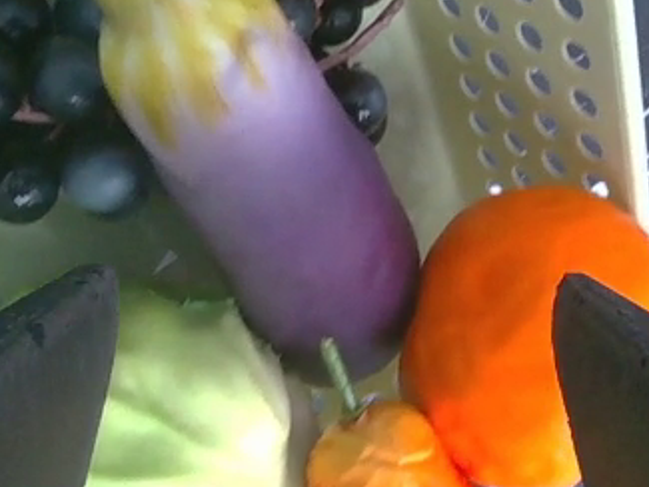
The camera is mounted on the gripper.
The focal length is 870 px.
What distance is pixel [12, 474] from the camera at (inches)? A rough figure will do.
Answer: 4 inches, roughly.
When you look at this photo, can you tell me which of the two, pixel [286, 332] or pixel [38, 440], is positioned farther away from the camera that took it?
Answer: Looks like pixel [286, 332].
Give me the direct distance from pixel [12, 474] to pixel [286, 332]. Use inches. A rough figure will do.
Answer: Looks like 4 inches.
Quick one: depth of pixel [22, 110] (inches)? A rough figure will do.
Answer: The depth is 7 inches.
